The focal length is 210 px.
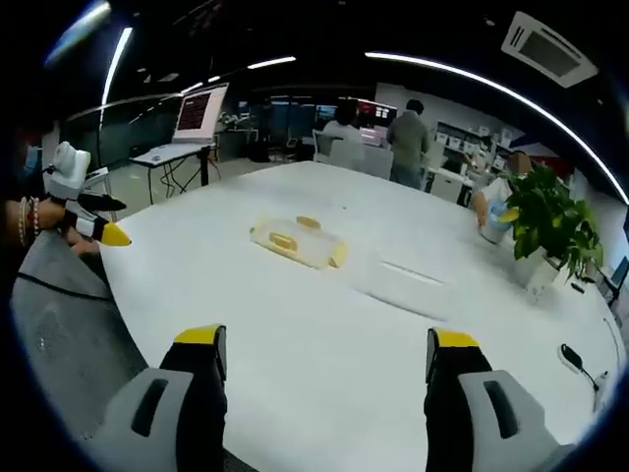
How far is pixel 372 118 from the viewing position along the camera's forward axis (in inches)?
128.05

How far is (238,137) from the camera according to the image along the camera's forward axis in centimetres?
480.4

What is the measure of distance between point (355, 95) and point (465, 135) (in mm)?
2933

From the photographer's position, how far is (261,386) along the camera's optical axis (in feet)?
0.569

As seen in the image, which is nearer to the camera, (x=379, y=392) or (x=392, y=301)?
(x=379, y=392)

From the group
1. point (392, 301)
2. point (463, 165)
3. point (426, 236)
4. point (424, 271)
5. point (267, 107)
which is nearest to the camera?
point (392, 301)

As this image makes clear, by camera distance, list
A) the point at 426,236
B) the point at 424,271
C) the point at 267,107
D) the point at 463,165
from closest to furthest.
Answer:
the point at 424,271
the point at 426,236
the point at 463,165
the point at 267,107

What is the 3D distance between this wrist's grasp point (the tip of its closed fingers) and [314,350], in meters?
0.127

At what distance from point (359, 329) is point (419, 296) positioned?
14.0 centimetres

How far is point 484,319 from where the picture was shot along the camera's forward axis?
0.278m

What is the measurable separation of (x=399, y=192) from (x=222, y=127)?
19.475 ft

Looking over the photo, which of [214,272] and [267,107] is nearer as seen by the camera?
[214,272]

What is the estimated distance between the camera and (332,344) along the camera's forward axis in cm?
23.6

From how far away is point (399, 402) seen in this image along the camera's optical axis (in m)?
0.167

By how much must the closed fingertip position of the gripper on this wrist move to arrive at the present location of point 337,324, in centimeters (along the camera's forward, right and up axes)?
(13.7, 1.1, -6.0)

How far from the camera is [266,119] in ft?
15.387

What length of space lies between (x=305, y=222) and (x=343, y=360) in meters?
0.305

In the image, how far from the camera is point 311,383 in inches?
7.37

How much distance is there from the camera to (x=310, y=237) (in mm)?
428

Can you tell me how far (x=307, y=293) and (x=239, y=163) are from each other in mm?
5230

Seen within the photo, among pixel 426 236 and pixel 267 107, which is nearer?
pixel 426 236

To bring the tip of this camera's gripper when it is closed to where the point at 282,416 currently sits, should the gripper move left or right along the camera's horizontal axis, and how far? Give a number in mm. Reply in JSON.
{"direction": "left", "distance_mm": 50}

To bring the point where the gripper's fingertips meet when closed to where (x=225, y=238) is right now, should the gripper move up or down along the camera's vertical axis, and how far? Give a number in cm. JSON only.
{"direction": "up", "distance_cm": 5.8}

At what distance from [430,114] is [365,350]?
18.098ft

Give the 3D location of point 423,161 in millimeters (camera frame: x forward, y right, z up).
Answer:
(2555, 1442, 1103)

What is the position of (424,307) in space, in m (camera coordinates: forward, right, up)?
(0.305, 0.172, -0.113)

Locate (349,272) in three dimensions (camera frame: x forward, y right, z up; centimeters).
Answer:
(36.5, 5.0, -5.9)
